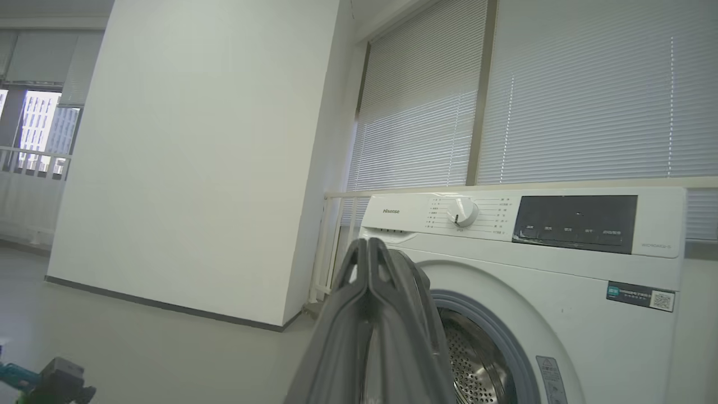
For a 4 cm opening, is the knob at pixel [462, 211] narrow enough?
No.
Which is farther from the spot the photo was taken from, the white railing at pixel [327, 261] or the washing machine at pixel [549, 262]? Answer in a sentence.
From the camera's viewpoint, the farther of the white railing at pixel [327, 261] and the washing machine at pixel [549, 262] is the white railing.
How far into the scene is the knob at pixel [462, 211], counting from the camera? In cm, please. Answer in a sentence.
The distance from the camera to the knob at pixel [462, 211] is 52.2 cm.
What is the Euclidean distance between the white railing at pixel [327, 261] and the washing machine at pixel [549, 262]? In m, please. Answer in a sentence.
The straight-line distance between the white railing at pixel [327, 261] and the washing machine at pixel [549, 262] is 1.679 m.
